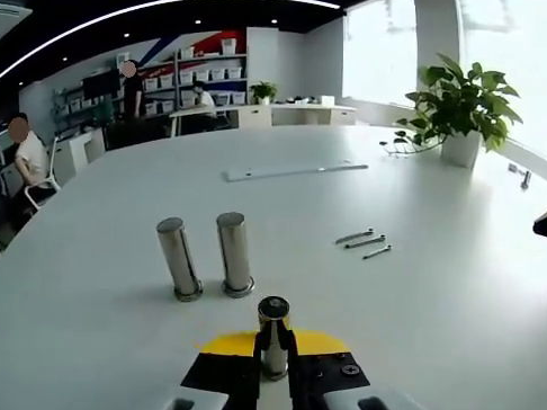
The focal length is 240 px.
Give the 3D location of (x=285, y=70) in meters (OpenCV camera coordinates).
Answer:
(0.293, -3.254, 5.106)

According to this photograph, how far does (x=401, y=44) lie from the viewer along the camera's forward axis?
243.1cm

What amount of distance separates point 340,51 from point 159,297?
4988mm

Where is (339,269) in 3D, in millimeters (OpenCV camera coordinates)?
(60, 58, 205)

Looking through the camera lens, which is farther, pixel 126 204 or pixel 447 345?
pixel 126 204

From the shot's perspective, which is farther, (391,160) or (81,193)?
(391,160)

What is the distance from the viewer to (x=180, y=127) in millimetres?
3525

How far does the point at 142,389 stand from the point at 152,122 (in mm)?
5084

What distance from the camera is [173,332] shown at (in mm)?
142

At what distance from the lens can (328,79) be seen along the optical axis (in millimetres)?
4455

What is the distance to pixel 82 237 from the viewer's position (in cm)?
24.9

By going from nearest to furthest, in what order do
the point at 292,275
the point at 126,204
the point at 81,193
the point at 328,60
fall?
1. the point at 292,275
2. the point at 126,204
3. the point at 81,193
4. the point at 328,60

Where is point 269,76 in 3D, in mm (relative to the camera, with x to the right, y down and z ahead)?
(-80, -3052, 5057)

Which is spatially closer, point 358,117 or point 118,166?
point 118,166

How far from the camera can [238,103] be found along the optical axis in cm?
502.6

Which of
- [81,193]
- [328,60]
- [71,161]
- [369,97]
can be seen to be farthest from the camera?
[328,60]

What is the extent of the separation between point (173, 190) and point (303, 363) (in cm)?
36.0

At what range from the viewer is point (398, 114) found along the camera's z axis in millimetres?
2881

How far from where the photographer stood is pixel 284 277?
0.647ft

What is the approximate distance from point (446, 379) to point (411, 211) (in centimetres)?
25.3

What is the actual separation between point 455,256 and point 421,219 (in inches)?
3.31

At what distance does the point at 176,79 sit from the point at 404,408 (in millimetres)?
5586

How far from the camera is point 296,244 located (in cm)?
24.0
